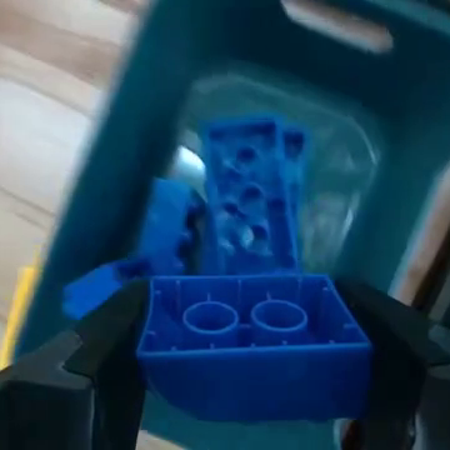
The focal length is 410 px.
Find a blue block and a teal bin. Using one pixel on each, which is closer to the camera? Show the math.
Blue block: at (230, 373), depth ≈ 7.4 cm
Teal bin: at (400, 95), depth ≈ 19.6 cm
Comparison: 7.4 < 19.6
Closer to the camera: blue block
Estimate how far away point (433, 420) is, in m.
0.060
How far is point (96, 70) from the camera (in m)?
0.236
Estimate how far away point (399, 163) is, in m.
0.212
